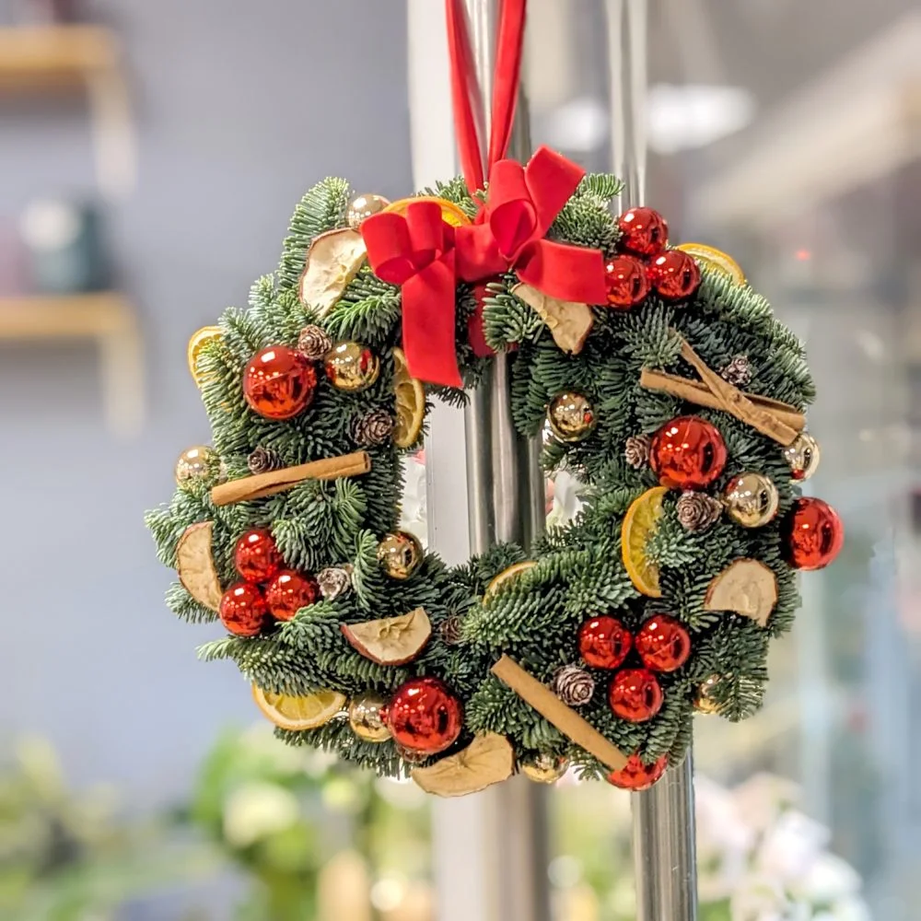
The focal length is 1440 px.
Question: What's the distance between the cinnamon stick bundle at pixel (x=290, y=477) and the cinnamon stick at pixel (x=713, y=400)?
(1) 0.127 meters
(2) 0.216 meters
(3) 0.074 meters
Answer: (2) 0.216 meters

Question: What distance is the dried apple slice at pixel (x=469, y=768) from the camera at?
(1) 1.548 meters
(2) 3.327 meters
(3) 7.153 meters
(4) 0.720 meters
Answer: (4) 0.720 meters

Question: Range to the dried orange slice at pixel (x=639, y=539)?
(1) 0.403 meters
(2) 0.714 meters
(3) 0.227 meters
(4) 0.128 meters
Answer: (2) 0.714 meters

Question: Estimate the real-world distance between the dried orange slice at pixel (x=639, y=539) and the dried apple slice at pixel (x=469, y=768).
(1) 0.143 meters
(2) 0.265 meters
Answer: (1) 0.143 meters

